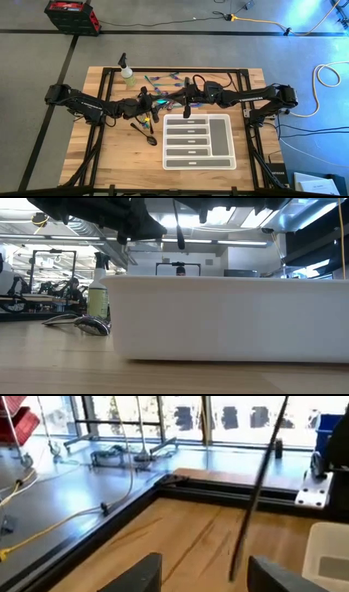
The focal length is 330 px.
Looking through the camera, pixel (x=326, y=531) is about 0.45 metres away.
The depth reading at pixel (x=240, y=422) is 3.22 metres.
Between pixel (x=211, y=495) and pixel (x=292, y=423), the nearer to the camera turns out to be pixel (x=211, y=495).
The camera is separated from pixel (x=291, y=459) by 2.87 metres.
